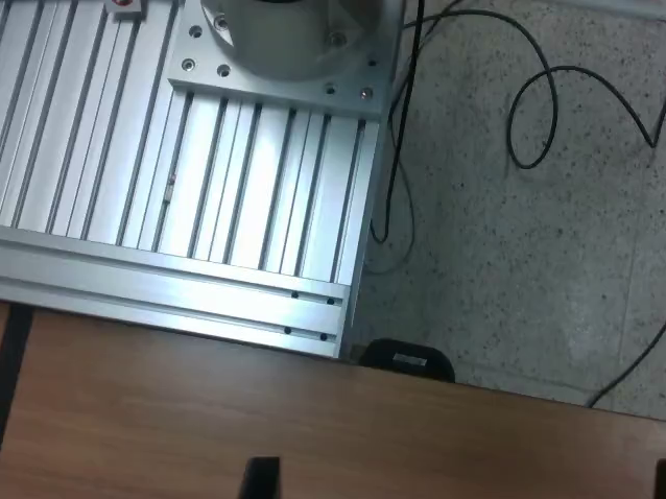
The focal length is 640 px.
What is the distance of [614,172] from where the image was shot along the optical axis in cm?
131.9

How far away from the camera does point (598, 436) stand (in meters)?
0.547

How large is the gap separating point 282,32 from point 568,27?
1.123 m

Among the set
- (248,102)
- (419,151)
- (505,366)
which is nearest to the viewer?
(248,102)

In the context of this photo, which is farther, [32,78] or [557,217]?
[557,217]

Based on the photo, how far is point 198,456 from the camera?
55.2 cm

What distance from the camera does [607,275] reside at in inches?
50.32

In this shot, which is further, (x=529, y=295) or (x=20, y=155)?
(x=529, y=295)

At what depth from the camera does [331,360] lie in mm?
564

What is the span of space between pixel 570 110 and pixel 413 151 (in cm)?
33.8

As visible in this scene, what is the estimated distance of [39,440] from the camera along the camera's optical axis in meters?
0.559

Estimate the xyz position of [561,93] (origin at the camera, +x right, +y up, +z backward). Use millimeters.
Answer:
(480, 329, -1357)

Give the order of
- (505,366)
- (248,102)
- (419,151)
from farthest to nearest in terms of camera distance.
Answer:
1. (419,151)
2. (505,366)
3. (248,102)

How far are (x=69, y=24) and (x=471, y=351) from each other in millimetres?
943

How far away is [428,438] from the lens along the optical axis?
55.0cm

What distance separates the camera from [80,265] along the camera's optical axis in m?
0.523

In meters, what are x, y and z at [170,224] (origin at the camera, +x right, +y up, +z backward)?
(-0.135, 0.020, -0.530)

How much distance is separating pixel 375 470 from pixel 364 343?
0.723 meters

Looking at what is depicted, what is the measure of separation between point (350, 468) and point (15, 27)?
485 mm

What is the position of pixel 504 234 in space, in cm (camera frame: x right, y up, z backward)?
(34.9, 3.1, -130.1)

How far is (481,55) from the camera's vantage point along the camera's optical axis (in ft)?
4.524

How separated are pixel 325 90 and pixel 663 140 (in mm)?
1061

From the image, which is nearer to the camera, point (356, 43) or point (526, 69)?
point (356, 43)
